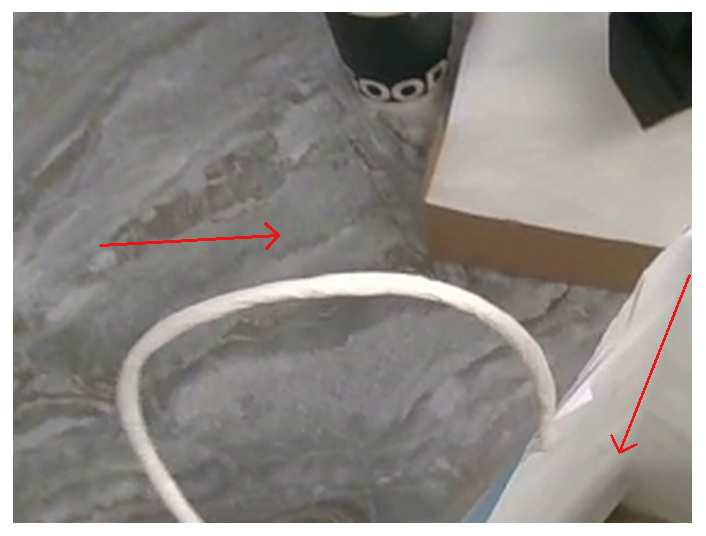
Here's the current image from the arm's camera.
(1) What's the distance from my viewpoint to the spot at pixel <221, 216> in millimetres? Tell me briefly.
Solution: The spot at pixel <221, 216> sits about 591 mm away.
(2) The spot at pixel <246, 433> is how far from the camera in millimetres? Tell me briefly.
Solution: Roughly 515 mm from the viewpoint.
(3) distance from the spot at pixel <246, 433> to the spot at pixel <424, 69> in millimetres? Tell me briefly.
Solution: Best guess: 237 mm.
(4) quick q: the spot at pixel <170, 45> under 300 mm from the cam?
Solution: No
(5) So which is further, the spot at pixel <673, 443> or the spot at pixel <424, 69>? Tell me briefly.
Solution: The spot at pixel <424, 69> is the farther one.
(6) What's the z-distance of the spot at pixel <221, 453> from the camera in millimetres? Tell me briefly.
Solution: I'd say 512 mm.
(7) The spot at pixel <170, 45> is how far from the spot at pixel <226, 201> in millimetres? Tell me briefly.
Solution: I get 139 mm.
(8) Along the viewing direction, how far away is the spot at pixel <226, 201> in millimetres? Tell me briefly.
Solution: I'd say 596 mm.
